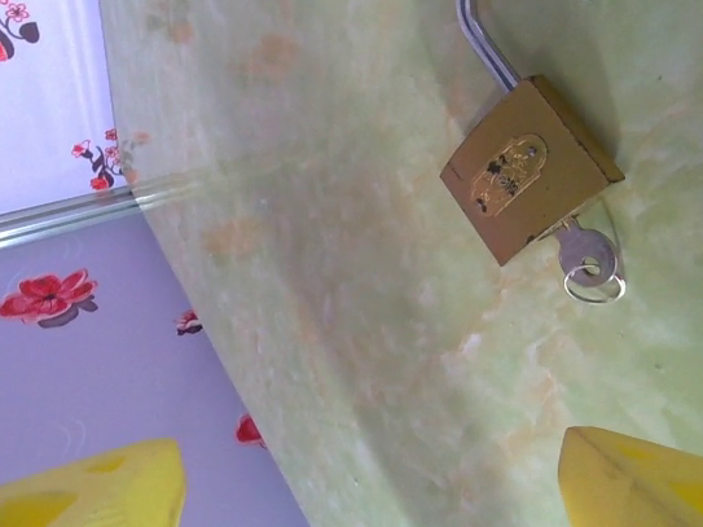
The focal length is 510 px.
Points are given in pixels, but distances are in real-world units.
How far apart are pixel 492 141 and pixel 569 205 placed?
0.099ft

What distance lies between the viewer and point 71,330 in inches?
26.42

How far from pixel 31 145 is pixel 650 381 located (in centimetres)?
72.7

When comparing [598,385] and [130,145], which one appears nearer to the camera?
[598,385]

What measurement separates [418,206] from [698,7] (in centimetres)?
12.0

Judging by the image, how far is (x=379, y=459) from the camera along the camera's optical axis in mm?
330

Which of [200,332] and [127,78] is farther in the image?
[200,332]

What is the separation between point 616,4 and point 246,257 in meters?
0.328

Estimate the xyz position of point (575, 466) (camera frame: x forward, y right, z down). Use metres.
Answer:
(0.087, 0.039, 0.036)

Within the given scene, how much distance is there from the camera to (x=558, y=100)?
0.471 ft

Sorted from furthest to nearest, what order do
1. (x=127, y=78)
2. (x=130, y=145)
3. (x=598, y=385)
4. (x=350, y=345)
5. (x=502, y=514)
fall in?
(x=130, y=145) → (x=127, y=78) → (x=350, y=345) → (x=502, y=514) → (x=598, y=385)

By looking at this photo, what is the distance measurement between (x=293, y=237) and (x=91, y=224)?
0.569 metres

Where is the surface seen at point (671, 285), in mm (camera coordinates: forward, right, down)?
(139, 90, 6)

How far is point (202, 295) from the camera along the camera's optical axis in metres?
0.564

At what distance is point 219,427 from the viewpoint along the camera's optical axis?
650 mm

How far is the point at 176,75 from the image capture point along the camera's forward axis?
1.333 feet

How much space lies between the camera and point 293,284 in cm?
35.2

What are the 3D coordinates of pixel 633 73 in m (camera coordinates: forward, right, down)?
(0.129, 0.074, -0.050)

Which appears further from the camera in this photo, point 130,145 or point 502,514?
point 130,145

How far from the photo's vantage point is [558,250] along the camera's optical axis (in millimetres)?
166

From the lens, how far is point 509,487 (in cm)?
22.8

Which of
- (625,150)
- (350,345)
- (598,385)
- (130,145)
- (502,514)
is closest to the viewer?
(625,150)

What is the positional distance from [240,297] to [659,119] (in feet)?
1.246
